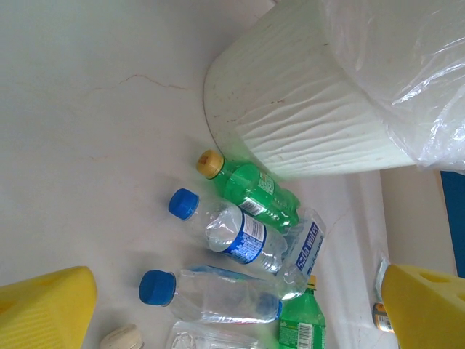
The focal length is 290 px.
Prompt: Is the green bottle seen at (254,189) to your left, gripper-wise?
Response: no

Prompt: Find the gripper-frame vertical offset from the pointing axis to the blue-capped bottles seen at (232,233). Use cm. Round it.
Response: 12 cm down

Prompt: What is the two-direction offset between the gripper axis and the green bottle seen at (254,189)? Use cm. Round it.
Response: 2 cm right; 9 cm down

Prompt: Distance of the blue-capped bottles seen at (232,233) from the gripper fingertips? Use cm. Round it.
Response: 22 cm

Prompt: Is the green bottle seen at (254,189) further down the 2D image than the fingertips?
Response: no

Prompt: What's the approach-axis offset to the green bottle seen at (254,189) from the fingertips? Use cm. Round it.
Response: 23 cm

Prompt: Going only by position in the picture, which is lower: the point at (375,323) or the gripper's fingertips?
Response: the point at (375,323)

